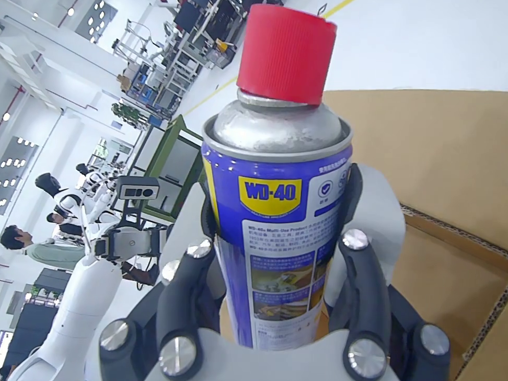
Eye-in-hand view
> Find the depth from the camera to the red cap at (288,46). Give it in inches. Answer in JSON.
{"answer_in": 3.1}
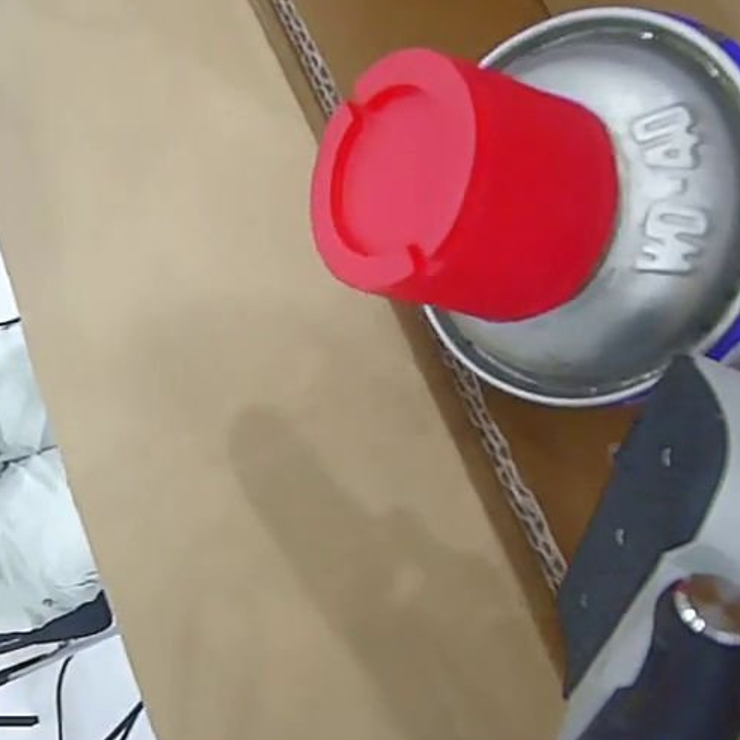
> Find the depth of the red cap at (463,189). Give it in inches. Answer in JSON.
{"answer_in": 3.5}
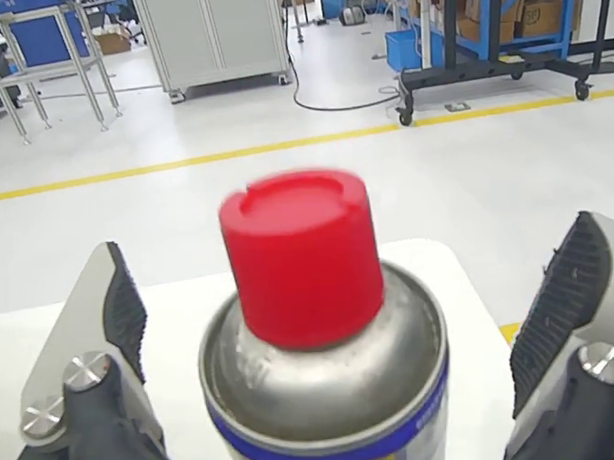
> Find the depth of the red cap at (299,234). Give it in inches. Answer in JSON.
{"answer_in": 3.2}
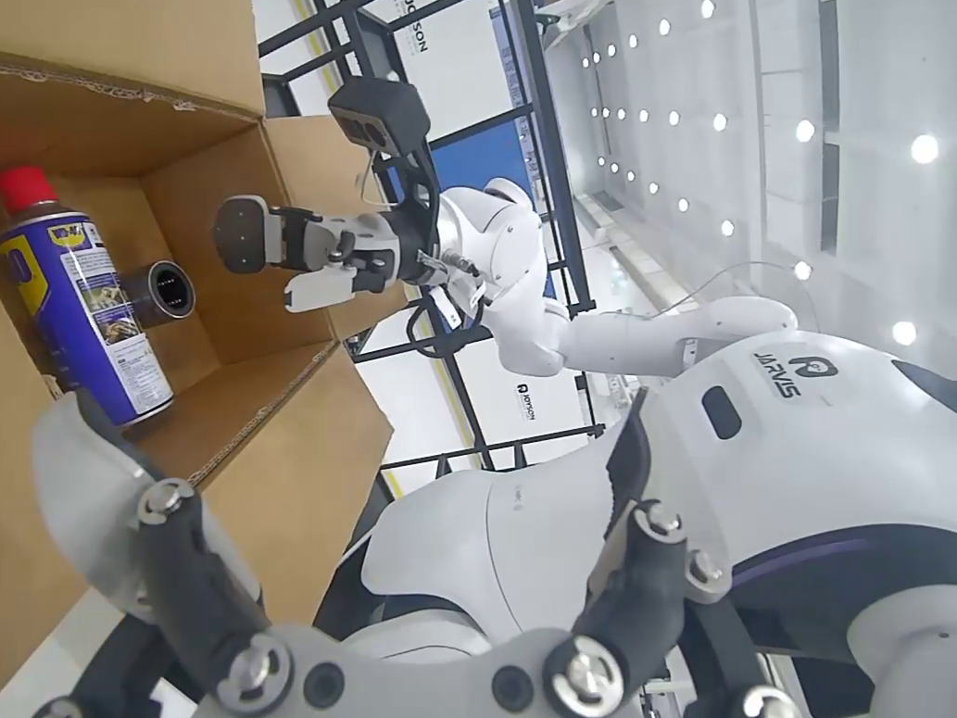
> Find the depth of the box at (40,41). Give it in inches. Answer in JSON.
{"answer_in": 7.9}
